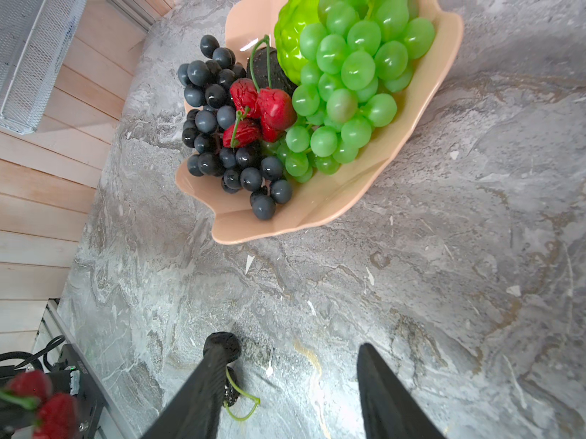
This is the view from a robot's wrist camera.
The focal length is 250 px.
- Can you tell how far the peach fruit bowl at (232, 209) is from the camera in cm? Leave out the unit.
= 22.4
- Is the peach fruit bowl at (232, 209) left or right of the gripper, and by how much in cm? Leave out the unit. Use signs: + is right.
= -4.7
